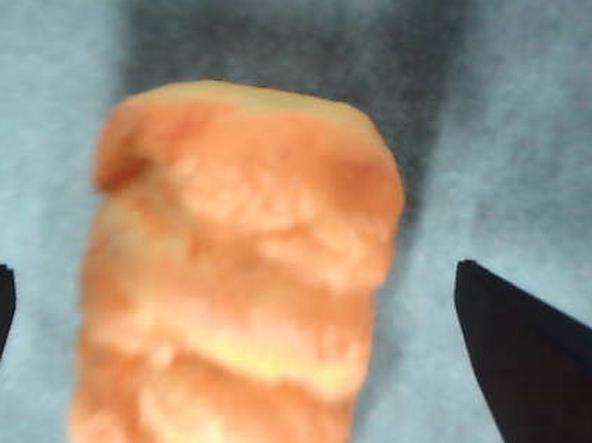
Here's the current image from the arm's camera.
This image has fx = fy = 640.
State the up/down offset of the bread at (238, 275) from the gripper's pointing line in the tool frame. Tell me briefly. The bread at (238, 275) is 0.013 m up.
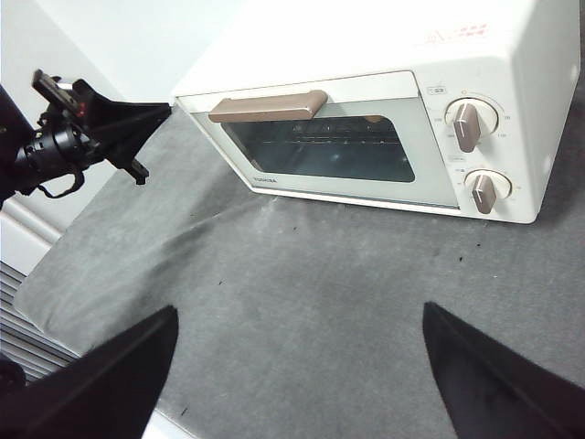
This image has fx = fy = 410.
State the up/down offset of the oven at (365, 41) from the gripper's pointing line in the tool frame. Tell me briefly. The oven at (365, 41) is 0.084 m up.
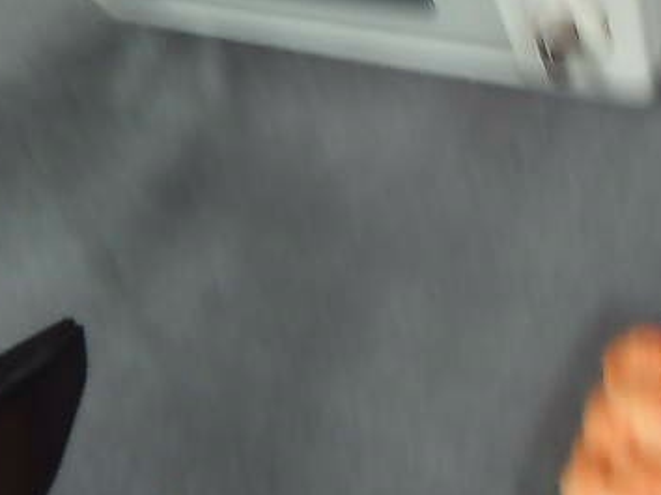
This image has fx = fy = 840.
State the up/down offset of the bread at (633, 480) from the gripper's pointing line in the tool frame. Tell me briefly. The bread at (633, 480) is 0.140 m down.
